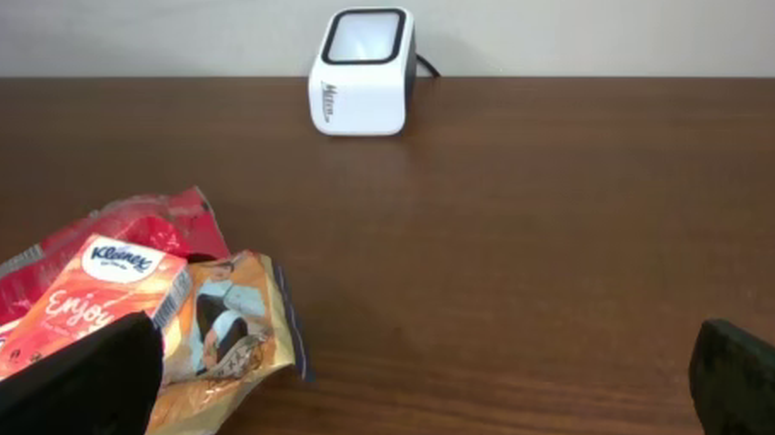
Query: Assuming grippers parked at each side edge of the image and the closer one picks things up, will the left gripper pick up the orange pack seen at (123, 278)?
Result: yes
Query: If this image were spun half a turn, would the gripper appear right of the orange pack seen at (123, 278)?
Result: no
